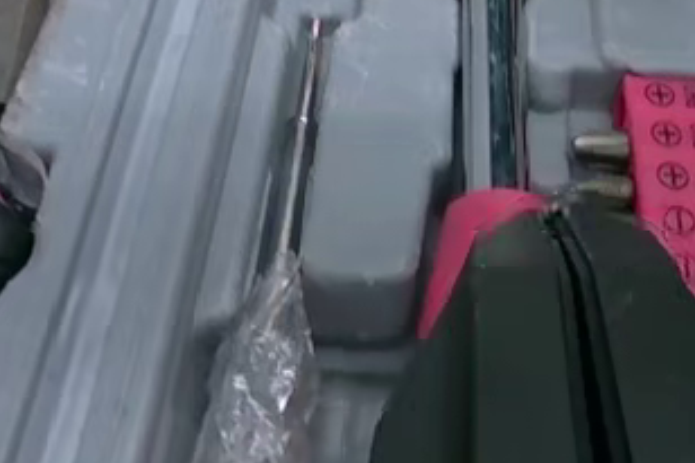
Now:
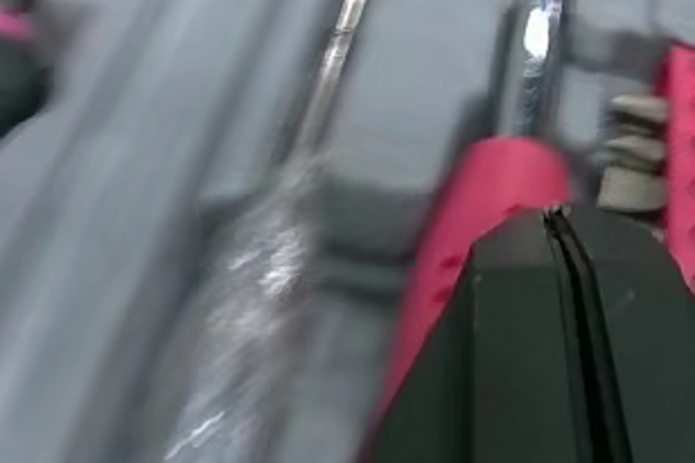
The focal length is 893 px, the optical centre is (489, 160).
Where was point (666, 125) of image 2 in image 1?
[630, 160]
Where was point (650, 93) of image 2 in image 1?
[611, 129]
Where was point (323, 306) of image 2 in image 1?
[330, 399]
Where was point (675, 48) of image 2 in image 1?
[627, 78]
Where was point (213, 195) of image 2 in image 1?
[206, 318]
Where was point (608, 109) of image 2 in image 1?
[572, 152]
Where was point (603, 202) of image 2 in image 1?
hidden
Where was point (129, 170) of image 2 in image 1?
[123, 311]
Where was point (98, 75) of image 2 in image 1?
[76, 217]
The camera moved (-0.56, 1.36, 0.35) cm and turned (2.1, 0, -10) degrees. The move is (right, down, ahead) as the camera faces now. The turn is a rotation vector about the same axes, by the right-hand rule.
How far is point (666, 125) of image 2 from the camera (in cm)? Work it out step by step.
Match in image 1: (630, 160)
Lens distortion: small
Corrected for the turn = (630, 160) rotated by (-2.1, 0, 10) degrees = (625, 217)
Shift in y = 217 - 125 = 92 px
Pixels from centre = 217 - 160 = 57 px
Depth = (focal length · move down - pixels from centre · move ahead) / shift = (893 · 1.36 - 57 · 0.35) / 92 = (1214.48 - 19.95) / 92 = 1194.53 / 92 = 13.0 cm
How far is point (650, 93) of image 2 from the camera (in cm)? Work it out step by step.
Match in image 1: (611, 129)
Lens distortion: small
Corrected for the turn = (611, 129) rotated by (-2.1, 0, 10) degrees = (612, 183)
Shift in y = 183 - 93 = 90 px
Pixels from centre = 183 - 160 = 23 px
Depth = (focal length · move down - pixels from centre · move ahead) / shift = (893 · 1.36 - 23 · 0.35) / 90 = (1214.48 - 8.05) / 90 = 1206.43 / 90 = 13.4 cm
